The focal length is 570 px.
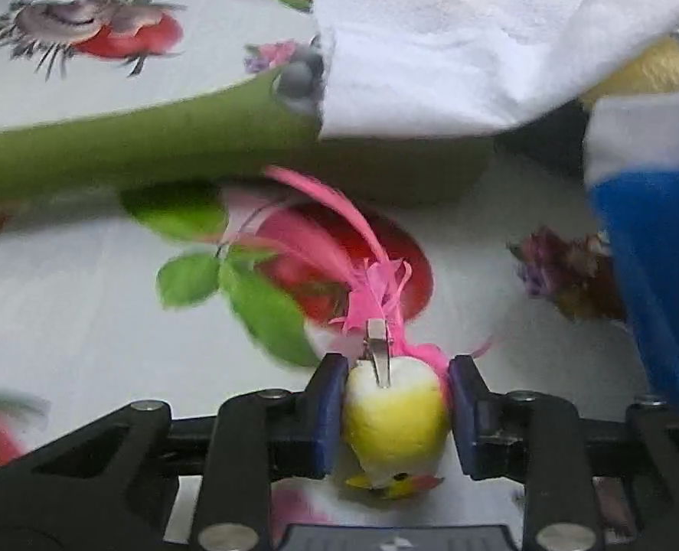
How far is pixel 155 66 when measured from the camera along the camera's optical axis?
0.265 metres

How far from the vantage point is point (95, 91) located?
0.239m

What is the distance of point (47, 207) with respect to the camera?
19.0 centimetres

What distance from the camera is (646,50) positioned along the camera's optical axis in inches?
7.44

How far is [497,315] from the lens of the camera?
8.59 inches

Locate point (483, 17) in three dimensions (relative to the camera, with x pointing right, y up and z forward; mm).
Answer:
(64, 117, 236)

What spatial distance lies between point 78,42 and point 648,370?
0.978 ft

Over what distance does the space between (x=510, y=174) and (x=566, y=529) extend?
0.839ft

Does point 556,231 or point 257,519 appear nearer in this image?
point 257,519

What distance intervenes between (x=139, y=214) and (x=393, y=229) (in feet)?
0.335

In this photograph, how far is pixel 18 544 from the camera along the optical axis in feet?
0.181

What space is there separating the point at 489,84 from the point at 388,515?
15.7cm

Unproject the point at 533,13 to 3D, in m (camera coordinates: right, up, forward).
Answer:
(0.086, 0.118, 0.228)

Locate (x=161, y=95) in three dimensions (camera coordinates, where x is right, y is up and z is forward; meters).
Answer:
(-0.084, 0.082, 0.250)

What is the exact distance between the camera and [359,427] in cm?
12.8

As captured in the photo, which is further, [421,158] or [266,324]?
[421,158]

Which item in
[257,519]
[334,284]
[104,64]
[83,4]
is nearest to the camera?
[257,519]

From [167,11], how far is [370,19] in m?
0.143

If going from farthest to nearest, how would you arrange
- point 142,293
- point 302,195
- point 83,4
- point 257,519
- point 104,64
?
point 83,4 → point 104,64 → point 302,195 → point 142,293 → point 257,519

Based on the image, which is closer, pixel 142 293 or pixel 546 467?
pixel 546 467

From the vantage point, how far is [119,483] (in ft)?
0.234

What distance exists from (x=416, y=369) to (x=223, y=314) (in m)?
0.074

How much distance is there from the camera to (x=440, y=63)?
0.706 ft
